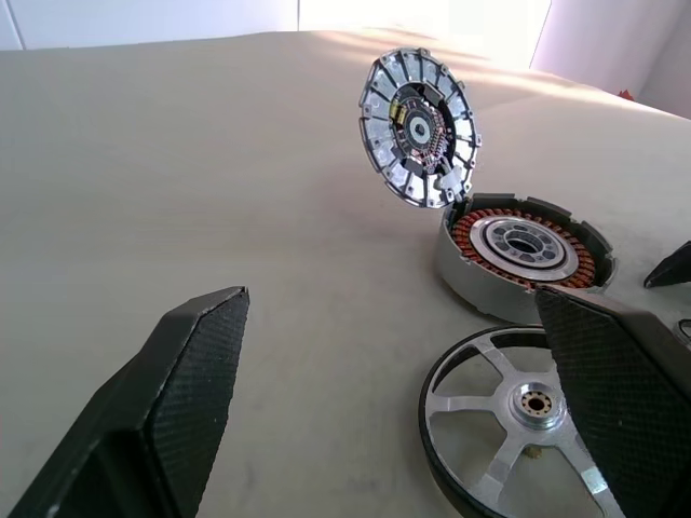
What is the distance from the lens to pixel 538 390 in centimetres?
15.6

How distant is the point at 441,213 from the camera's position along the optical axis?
30.5 centimetres

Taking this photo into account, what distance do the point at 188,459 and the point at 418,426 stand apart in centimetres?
12.3

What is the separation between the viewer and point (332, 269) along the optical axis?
24.9 cm

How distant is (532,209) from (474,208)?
0.04 m

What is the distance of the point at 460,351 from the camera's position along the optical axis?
0.596 ft

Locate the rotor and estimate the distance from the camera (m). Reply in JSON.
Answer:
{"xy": [519, 420], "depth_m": 0.148}

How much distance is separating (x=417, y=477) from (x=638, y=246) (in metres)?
0.25

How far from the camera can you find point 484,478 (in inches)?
5.47

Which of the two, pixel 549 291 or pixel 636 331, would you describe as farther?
pixel 549 291

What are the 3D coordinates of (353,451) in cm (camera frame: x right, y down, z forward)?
(0.2, 7.4, 16.3)

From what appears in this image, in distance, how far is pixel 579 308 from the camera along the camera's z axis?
3.26 inches

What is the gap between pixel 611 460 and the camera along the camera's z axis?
0.07 m

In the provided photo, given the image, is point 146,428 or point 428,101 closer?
point 146,428

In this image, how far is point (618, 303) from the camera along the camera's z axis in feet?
0.26

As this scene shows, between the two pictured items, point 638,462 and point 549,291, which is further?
point 549,291

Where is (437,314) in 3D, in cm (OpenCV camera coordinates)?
(4.8, 2.9, 22.6)
